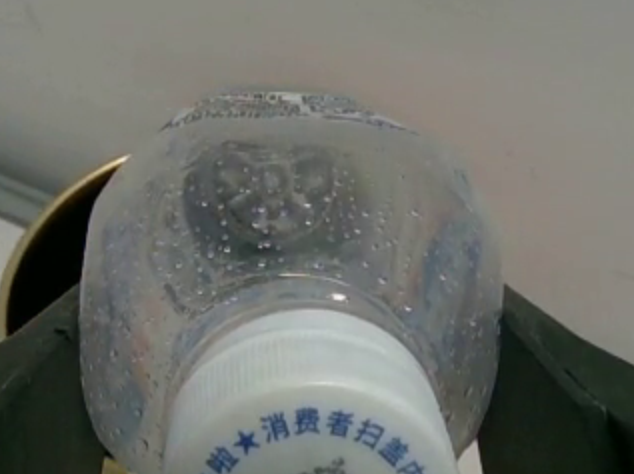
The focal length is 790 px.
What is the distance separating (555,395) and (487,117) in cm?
45.1

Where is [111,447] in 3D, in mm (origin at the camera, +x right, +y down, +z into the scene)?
(-32, 32, 123)

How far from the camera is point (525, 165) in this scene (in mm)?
541

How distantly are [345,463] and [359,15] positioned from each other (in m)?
0.463

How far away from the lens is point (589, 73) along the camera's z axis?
0.472m

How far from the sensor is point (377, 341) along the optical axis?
9.6 centimetres

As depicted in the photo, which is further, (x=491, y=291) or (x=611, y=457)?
(x=491, y=291)

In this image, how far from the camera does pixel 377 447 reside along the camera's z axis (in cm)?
8.9

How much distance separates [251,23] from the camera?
56.4 centimetres

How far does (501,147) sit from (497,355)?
1.428 feet

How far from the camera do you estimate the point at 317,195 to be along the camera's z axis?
0.115m

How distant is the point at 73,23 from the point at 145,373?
0.602 metres

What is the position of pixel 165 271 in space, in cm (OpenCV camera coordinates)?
(-2.2, 0.5, 11.6)

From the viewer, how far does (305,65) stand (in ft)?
1.865

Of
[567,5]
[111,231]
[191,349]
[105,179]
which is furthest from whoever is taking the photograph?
[105,179]

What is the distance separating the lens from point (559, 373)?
0.098 m

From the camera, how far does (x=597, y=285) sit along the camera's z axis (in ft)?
1.924

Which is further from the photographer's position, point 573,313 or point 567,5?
point 573,313

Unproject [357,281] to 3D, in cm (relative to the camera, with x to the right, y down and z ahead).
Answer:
(0.6, 0.6, 11.1)

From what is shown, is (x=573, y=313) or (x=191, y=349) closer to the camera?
(x=191, y=349)

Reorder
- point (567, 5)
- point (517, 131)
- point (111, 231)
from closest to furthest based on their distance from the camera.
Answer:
point (111, 231), point (567, 5), point (517, 131)

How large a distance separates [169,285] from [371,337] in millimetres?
34
